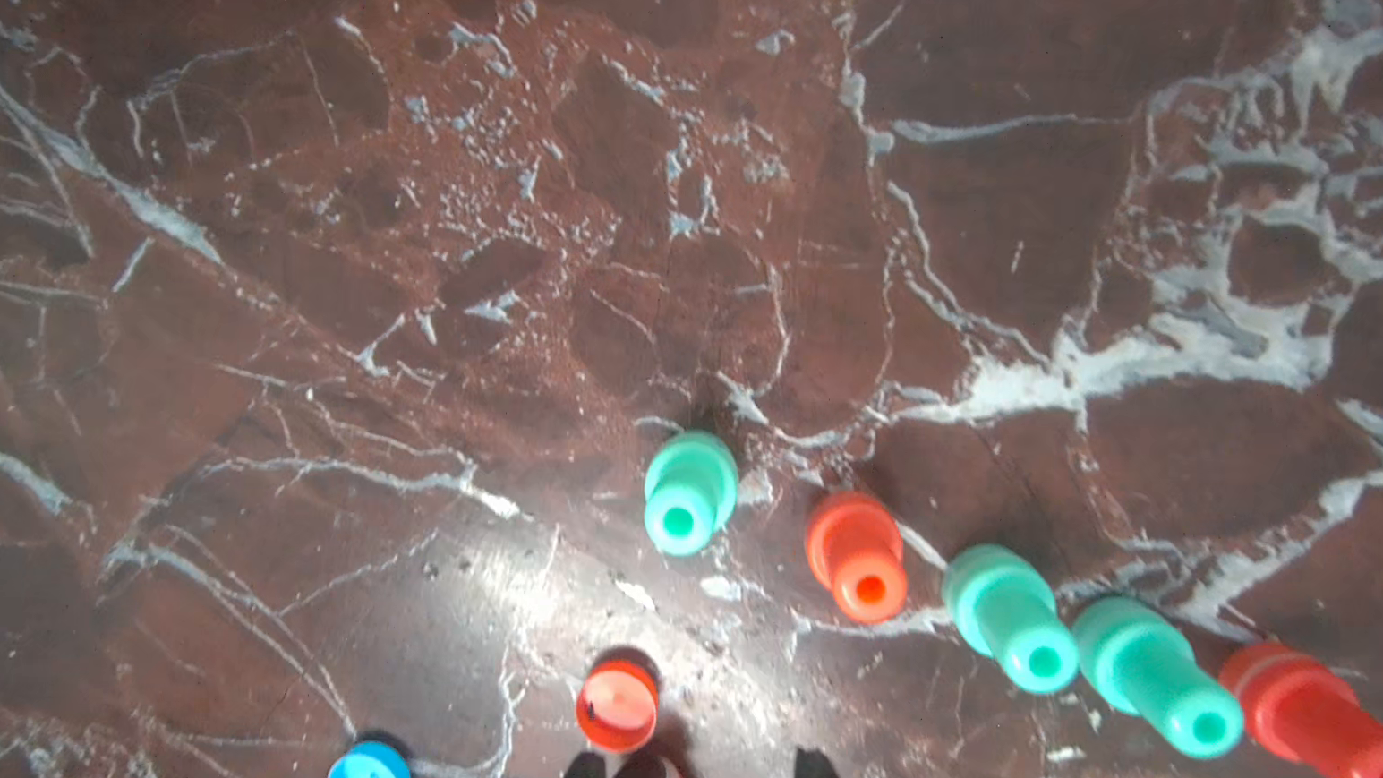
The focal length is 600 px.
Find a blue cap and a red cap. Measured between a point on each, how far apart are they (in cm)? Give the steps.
Blue cap: at (366, 777), depth ~ 21.4 cm
Red cap: at (849, 531), depth ~ 15.8 cm
Gap across the image ~ 18.1 cm
Depth gap = 21.4 - 15.8 = 5.6 cm
Straight-line distance = sqrt(gap across the image**2 + depth gap**2) = sqrt(18.1**2 + 5.6**2) = 18.9 cm
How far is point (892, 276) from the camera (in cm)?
16.8
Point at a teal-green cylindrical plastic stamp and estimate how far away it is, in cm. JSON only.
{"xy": [999, 594], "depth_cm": 16.0}
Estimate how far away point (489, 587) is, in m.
0.198
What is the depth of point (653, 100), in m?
0.166
